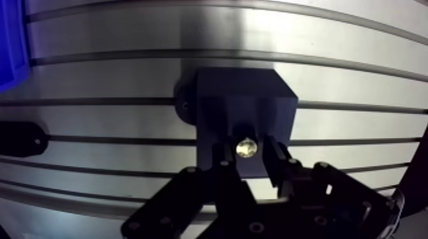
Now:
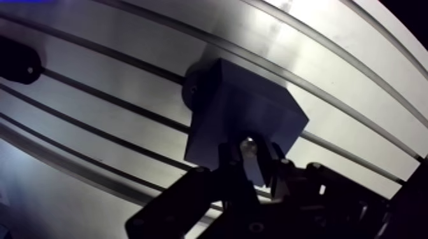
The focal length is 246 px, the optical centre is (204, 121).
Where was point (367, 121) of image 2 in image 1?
[367, 65]
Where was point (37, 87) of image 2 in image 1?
[51, 153]
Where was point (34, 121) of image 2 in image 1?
[60, 182]
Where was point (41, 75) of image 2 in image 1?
[49, 142]
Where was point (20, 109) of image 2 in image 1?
[45, 176]
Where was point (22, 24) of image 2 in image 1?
[14, 105]
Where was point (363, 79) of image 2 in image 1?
[343, 26]
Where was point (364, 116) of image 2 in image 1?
[361, 62]
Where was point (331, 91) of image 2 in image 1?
[315, 53]
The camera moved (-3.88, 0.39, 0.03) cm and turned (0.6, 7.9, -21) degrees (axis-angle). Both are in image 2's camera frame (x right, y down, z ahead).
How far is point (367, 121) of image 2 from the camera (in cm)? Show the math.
Same point in image 1: (367, 65)
Lens distortion: too large to triangulate
Estimated depth ≈ 25.5 cm
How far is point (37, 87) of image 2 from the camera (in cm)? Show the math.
Same point in image 1: (51, 153)
Lens distortion: too large to triangulate
Estimated depth ≈ 24.8 cm
